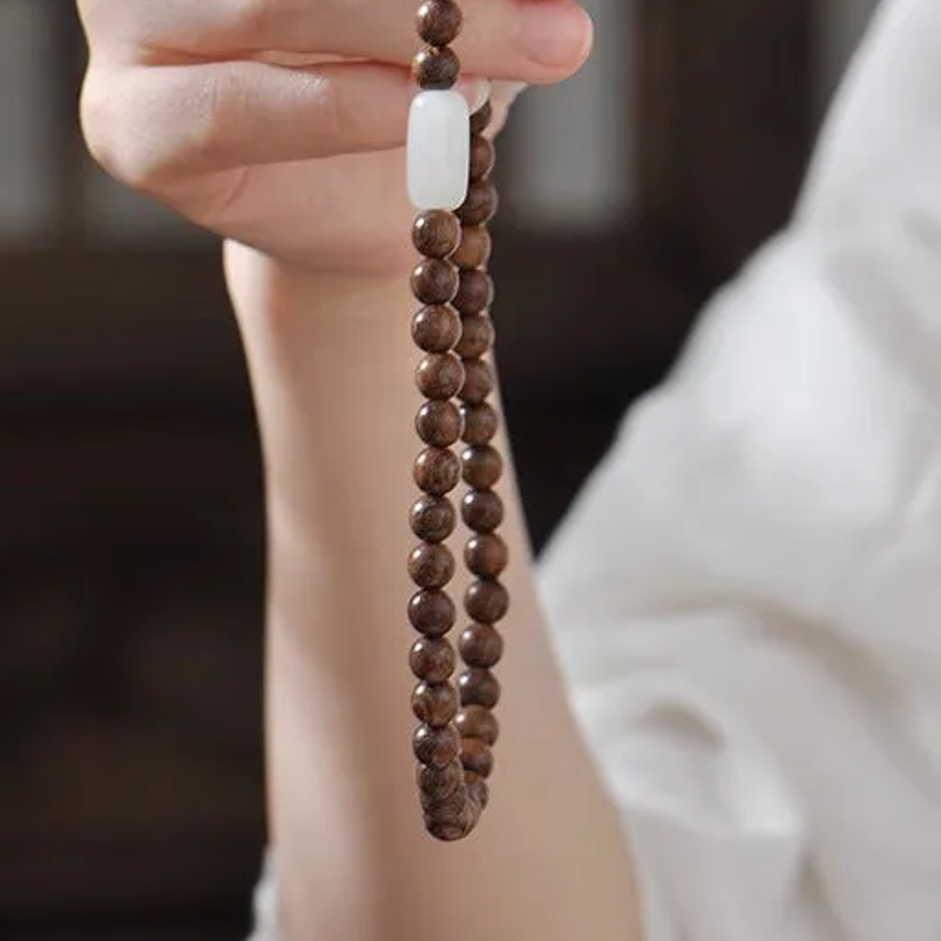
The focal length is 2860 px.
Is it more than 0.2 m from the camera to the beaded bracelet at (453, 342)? Yes.
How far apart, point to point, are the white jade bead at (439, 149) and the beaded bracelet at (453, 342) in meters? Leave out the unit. 0.039
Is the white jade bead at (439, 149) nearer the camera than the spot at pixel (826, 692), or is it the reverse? white jade bead at (439, 149)
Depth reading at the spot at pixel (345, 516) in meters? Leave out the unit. 0.541
